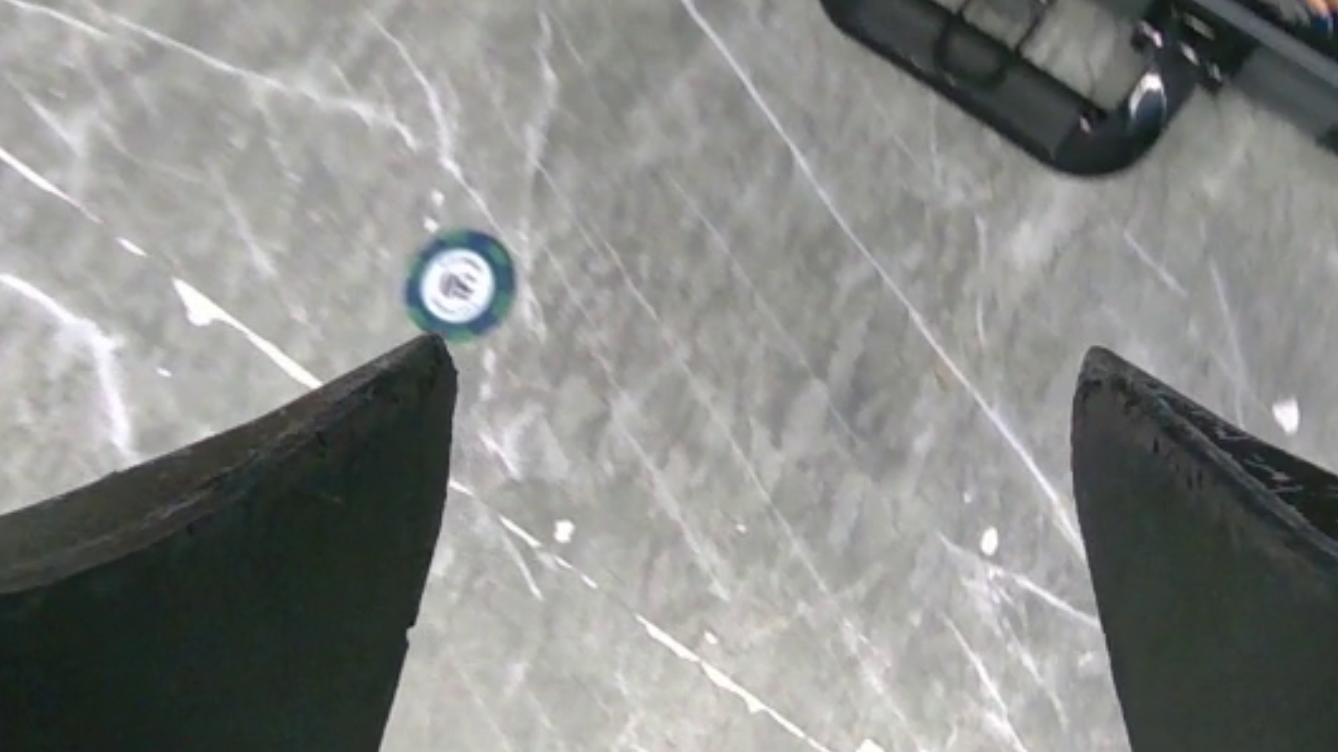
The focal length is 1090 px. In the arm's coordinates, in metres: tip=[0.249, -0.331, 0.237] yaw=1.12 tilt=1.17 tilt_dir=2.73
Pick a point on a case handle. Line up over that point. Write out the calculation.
Case handle: pixel (1089, 140)
Spot straight below the gripper: (843, 475)
Offset right in the image ≈ 0.084 m
Offset up in the image ≈ 0.109 m
Image right, in the arm's axes = (cos(yaw), sin(yaw)) = (cos(1.12), sin(1.12)) = (0.436, 0.900)
Image up, in the arm's axes = (-sin(yaw), cos(yaw)) = (-0.900, 0.436)
Move = offset right × image right + offset up × image up = 0.084 × (0.436, 0.900) + 0.109 × (-0.900, 0.436) = (-0.061, 0.123) m
Target = tip + move = (0.249, -0.331) + (-0.061, 0.123) = (0.188, -0.208) m
Length of the move = √((-0.061)² + 0.123²) = 0.137 m
Already lined up (within 0.02 m)? 0.137 ≥ 0.02, so no
